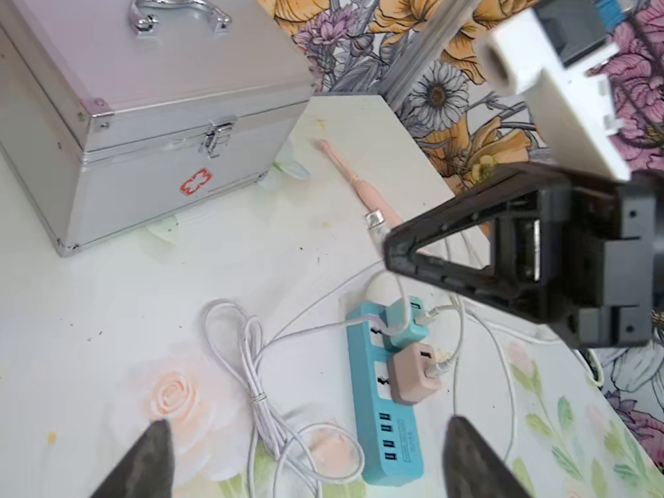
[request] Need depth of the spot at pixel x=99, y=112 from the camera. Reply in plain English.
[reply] Its depth is about 11.1 inches.
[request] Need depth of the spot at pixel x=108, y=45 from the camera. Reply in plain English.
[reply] Its depth is about 12.5 inches.
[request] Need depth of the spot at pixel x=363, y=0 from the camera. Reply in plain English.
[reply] Its depth is about 25.3 inches.
